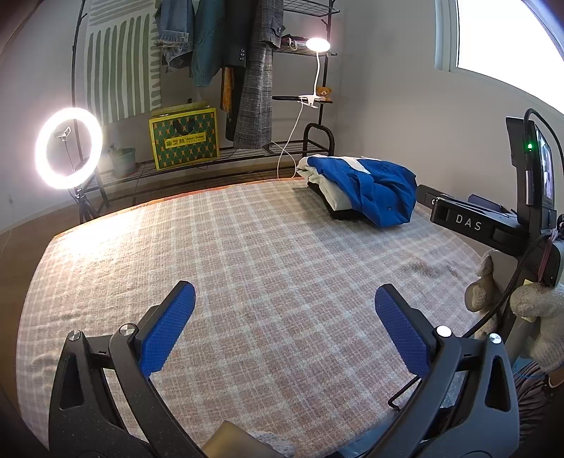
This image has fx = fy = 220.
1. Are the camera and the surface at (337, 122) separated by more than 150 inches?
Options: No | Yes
No
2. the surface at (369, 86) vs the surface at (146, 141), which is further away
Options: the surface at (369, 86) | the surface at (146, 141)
the surface at (369, 86)
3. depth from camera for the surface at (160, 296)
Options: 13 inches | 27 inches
13 inches
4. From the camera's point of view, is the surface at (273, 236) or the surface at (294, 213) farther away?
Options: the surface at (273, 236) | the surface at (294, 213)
the surface at (294, 213)
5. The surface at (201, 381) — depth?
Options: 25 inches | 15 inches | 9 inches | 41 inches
9 inches
